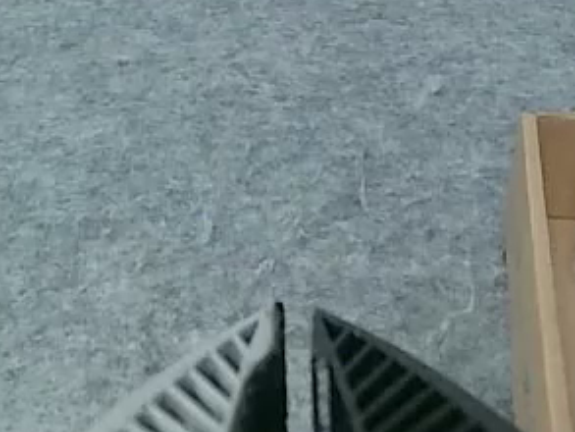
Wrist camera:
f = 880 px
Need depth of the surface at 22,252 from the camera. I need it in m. Approximately 0.391 m
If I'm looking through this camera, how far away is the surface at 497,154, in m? Approximately 0.419 m
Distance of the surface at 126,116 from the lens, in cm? Approximately 44.3 cm
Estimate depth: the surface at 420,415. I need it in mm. Approximately 109 mm
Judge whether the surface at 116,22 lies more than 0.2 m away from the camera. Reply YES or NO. YES
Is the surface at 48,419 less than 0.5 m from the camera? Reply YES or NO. YES
